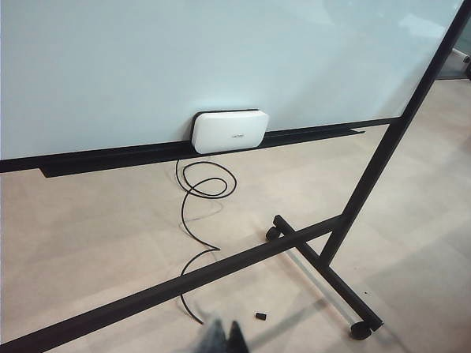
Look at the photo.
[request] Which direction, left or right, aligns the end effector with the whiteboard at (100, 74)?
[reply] left
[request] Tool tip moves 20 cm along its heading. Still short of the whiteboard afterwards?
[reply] yes
